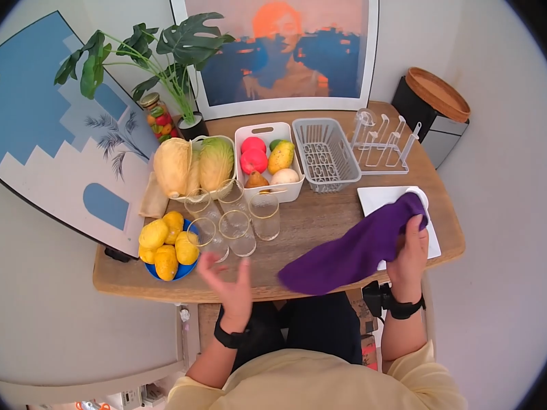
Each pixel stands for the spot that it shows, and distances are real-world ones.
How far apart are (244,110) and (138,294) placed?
0.754 m

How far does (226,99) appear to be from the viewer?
2.407ft

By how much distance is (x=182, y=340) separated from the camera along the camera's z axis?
1033 millimetres

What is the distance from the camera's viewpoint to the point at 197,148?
0.601 metres

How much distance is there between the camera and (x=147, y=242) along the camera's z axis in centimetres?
43.6

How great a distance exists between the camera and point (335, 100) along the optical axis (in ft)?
2.536

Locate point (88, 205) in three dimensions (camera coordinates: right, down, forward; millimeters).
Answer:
(-464, -4, 375)

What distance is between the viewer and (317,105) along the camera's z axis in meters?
0.789

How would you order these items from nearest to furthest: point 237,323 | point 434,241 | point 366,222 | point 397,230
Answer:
point 397,230 < point 366,222 < point 237,323 < point 434,241

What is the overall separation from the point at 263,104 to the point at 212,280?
2.278 feet

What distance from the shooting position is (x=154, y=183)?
615 millimetres

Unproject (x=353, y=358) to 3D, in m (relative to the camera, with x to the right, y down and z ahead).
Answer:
(0.224, 0.411, 0.424)

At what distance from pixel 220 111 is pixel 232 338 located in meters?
0.766

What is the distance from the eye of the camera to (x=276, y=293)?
47.0 centimetres

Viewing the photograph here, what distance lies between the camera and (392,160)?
65.7 cm

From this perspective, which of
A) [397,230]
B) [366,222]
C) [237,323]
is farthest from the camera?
[237,323]

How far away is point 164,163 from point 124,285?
1.271 feet

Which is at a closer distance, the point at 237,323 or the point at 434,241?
the point at 237,323

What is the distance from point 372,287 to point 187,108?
742 mm

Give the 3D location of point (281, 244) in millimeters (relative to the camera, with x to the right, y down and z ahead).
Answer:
(20, 102, 530)

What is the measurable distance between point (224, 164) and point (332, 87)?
0.548 m

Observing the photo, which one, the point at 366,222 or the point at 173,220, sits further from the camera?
the point at 173,220
